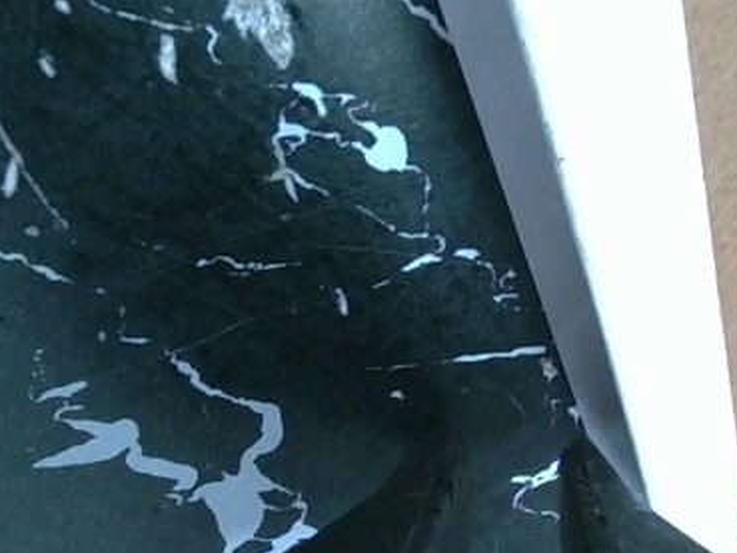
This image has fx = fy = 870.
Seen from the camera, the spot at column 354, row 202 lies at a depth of 11.7 centimetres.
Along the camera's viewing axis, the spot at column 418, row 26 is 10.6 centimetres out.
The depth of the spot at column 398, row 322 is 13.1 centimetres.
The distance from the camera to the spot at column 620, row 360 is 11.2 centimetres.
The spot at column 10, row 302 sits 11.0 centimetres from the camera.
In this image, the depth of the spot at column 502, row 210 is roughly 12.6 centimetres.
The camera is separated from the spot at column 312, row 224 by 11.7 centimetres.
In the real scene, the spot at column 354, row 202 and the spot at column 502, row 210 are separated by 2.3 centimetres, point to point.
